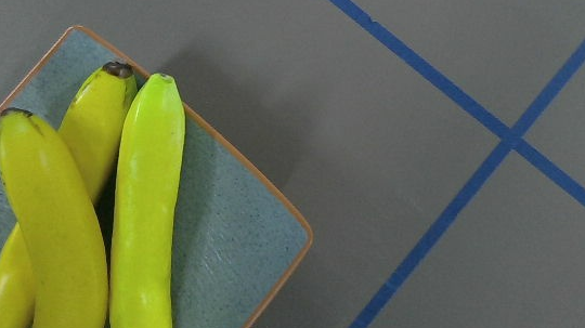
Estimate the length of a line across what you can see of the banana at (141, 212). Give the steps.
True span ≈ 3.3 cm
Opposite edges: (115, 211), (173, 214)
Span in pixels = sqrt((173 - 115)^2 + (214 - 211)^2) = 58 px
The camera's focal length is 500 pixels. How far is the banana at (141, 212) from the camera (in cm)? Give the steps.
Depth = focal length * true span / span in pixels = 500 * 3.3 / 58 = 28.4 cm
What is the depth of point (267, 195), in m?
0.310
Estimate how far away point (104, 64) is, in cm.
30.6
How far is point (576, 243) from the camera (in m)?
0.360
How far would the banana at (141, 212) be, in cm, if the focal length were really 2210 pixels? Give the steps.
Depth = focal length * true span / span in pixels = 2210 * 3.3 / 58 = 125.7 cm
